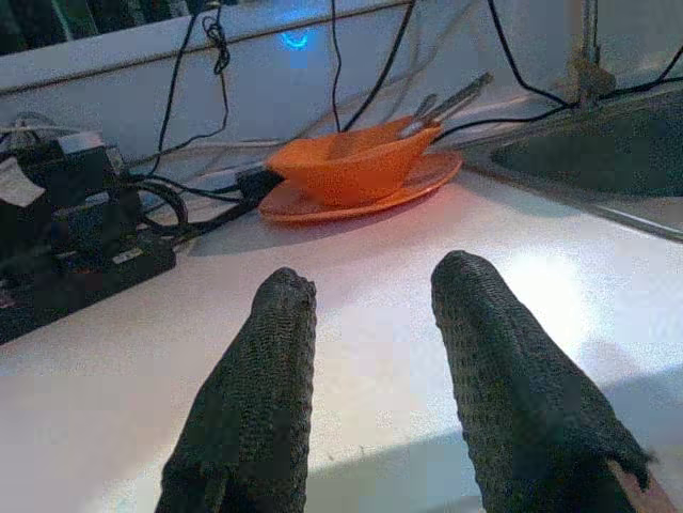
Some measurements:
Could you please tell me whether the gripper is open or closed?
The gripper is open.
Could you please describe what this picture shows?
Two dark, textured gripper fingers reach over a white counter with an orange bowl holding utensils on an orange plate, near a sink, black cables and some dark electronic equipment.
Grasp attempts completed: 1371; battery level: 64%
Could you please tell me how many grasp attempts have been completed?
1371 grasp attempts
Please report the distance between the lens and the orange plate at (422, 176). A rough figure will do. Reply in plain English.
The depth is 47cm.
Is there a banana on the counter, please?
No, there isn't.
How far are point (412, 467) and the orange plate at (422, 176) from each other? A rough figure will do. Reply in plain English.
Close to 36cm.
